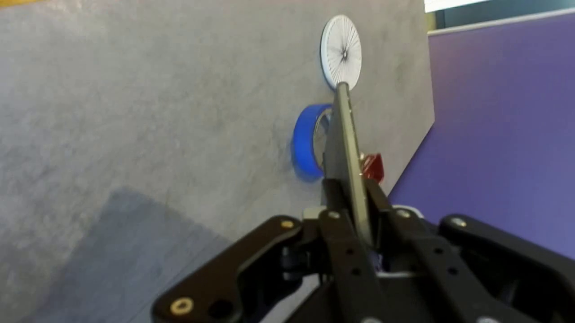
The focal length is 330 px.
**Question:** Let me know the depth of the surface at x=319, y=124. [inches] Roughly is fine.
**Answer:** The surface at x=319, y=124 sits about 16 in away.

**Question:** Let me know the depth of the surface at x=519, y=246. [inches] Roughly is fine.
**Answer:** The surface at x=519, y=246 sits about 4 in away.

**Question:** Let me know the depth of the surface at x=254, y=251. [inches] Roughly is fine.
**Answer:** The surface at x=254, y=251 sits about 4 in away.

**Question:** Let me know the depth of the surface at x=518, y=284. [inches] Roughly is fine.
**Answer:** The surface at x=518, y=284 sits about 4 in away.

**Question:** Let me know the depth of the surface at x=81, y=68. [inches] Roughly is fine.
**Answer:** The surface at x=81, y=68 sits about 9 in away.

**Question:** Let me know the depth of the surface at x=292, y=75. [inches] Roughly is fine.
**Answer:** The surface at x=292, y=75 sits about 15 in away.

